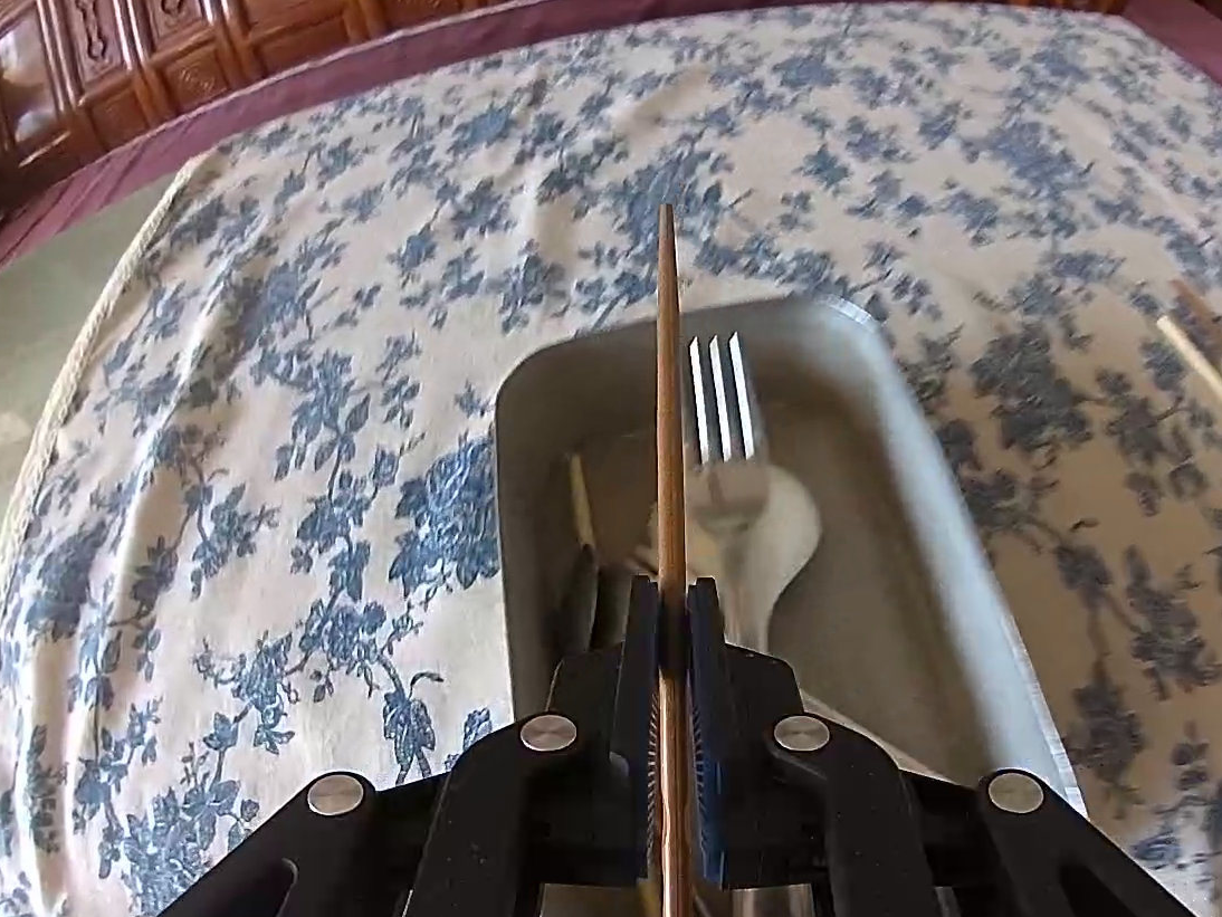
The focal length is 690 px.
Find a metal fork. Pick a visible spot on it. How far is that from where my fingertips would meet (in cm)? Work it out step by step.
Where the fingertips would meet: at (672, 607), depth ~ 13.1 cm
Metal fork: at (727, 481), depth ~ 20.6 cm
Forward = object depth - fingertip depth = 20.6 - 13.1 = 7.5 cm
Right of the fingertips ~ 1.7 cm
Down from the fingertips ~ -1.9 cm
Distance = sqrt(forward**2 + right**2 + down**2) = sqrt(7.5**2 + 1.7**2 + (-1.9)**2) = 7.9 cm
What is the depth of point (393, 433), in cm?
27.7
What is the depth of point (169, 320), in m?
0.357
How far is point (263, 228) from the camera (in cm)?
40.1
